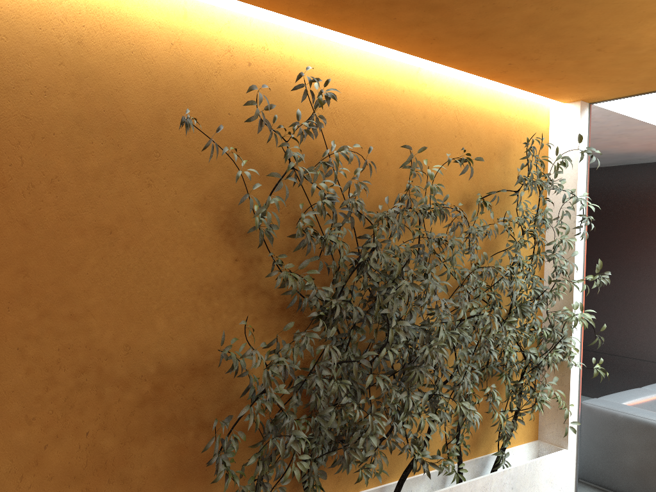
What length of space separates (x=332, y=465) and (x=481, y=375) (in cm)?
150

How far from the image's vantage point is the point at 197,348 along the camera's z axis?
2.75m

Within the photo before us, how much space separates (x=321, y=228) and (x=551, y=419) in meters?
2.54

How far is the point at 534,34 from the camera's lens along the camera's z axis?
9.77 feet

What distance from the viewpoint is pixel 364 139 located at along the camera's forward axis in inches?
131

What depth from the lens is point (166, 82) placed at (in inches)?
104

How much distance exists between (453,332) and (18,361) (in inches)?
81.9

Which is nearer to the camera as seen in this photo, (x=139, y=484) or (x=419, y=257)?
(x=139, y=484)

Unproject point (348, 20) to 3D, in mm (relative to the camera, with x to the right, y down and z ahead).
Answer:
(102, -1146, 2883)

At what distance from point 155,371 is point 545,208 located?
2.91 m

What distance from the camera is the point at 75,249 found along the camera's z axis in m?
2.41

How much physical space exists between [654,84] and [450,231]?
181cm

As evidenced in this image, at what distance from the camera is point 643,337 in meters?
6.87

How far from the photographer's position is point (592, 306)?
7393 millimetres

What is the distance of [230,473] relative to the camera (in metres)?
2.40

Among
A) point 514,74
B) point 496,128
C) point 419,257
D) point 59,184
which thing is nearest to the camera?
point 59,184

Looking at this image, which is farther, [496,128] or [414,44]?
[496,128]

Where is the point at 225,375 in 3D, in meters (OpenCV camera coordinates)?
(-0.51, 0.64, 2.84)

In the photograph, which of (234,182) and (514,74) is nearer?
(234,182)

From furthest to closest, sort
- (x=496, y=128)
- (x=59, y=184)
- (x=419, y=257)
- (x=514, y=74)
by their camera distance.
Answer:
1. (x=496, y=128)
2. (x=514, y=74)
3. (x=419, y=257)
4. (x=59, y=184)

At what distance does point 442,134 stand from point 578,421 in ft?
7.93

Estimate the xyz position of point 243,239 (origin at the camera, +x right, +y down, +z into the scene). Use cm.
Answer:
(-43, -3, 288)

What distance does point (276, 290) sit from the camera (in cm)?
300
